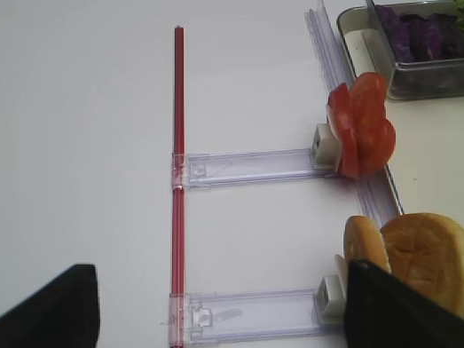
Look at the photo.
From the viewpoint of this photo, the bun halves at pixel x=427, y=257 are 29 centimeters away.
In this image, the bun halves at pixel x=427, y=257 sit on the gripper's right.
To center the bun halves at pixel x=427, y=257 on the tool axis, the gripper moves 14 centimeters to the right and 7 centimeters down.
